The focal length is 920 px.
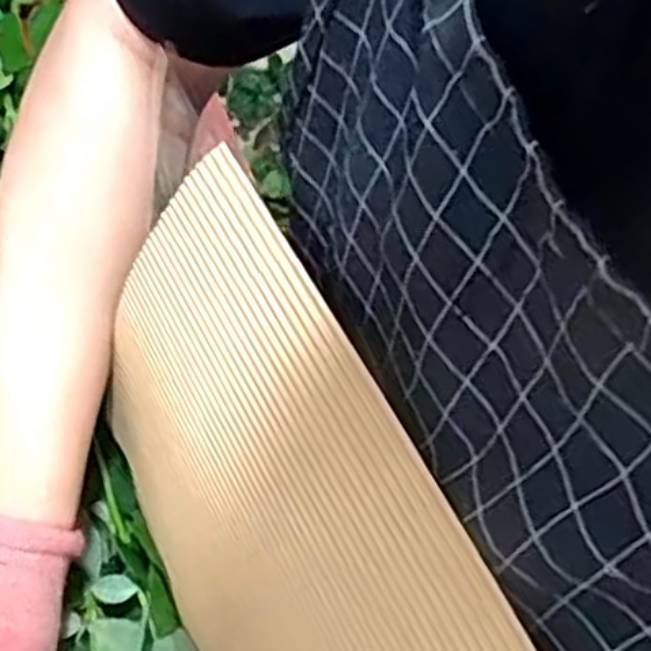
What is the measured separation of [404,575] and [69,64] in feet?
0.764

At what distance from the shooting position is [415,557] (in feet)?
0.864

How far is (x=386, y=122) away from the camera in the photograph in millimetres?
256

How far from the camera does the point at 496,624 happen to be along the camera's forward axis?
248 mm

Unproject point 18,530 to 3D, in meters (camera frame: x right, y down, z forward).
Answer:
(-0.124, 0.083, 0.357)

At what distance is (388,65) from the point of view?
0.806 ft

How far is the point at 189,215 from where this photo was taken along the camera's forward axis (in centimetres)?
32.1

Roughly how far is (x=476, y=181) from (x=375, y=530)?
105 millimetres

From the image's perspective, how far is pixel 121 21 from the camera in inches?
13.60

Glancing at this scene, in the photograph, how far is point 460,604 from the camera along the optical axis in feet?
0.835

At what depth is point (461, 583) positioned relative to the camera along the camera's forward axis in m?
0.255

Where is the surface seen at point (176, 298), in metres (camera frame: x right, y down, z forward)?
(-0.054, -0.010, 0.329)

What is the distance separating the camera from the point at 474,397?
0.834 ft

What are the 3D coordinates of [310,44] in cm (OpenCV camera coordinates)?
(-0.5, -8.4, 28.1)

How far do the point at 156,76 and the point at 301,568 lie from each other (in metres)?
0.190

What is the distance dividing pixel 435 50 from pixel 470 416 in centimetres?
9.5

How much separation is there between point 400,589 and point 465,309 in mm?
82

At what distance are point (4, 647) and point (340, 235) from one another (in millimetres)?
203
